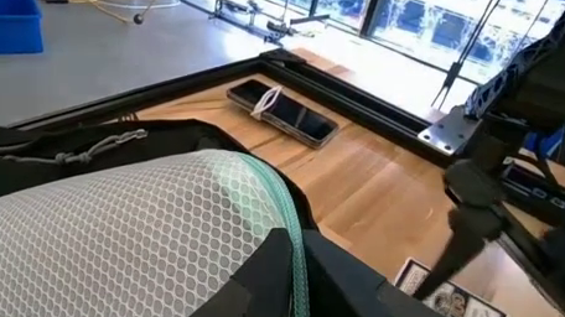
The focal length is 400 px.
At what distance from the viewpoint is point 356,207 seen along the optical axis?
451 millimetres

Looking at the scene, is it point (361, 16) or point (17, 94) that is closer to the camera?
point (17, 94)

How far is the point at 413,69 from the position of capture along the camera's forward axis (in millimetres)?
3069

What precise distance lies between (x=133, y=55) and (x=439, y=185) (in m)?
2.240

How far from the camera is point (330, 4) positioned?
3.373 meters

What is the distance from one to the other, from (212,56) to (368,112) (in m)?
2.143

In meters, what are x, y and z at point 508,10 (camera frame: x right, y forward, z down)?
(1.489, 2.831, -0.976)

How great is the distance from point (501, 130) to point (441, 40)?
114.42 inches

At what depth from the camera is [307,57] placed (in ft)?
2.553

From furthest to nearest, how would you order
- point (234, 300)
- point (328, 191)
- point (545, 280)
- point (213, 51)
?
point (213, 51) > point (328, 191) > point (545, 280) > point (234, 300)

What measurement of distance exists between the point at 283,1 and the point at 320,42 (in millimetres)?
643

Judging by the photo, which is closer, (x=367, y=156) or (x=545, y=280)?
(x=545, y=280)

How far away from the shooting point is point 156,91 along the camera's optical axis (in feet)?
1.794

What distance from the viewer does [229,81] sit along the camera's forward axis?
0.634m

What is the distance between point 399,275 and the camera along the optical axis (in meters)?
0.356

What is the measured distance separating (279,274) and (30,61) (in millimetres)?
2443

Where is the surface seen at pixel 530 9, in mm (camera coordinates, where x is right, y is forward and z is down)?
(1594, 2767, -958)

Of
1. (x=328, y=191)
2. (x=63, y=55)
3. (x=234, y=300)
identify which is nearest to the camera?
(x=234, y=300)

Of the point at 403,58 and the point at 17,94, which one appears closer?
the point at 17,94

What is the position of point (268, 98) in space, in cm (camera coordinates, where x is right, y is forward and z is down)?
(-2.1, 56.6, -8.3)

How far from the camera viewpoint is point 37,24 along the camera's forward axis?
2.084 metres

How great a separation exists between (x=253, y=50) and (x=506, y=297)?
2633mm

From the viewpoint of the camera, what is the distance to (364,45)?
3309mm
